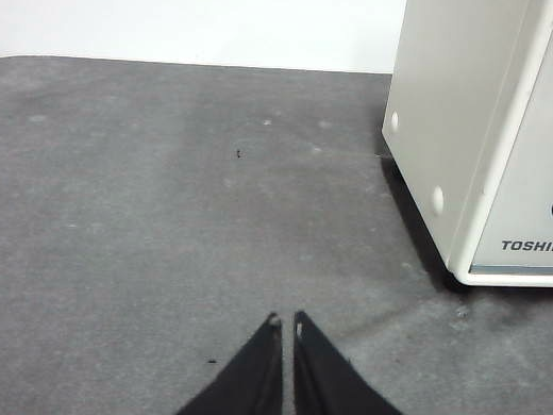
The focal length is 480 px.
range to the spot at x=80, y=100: 55.8 cm.
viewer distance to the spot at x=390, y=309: 29.6 cm.
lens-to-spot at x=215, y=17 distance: 66.1 cm.
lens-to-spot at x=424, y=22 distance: 33.5 cm.
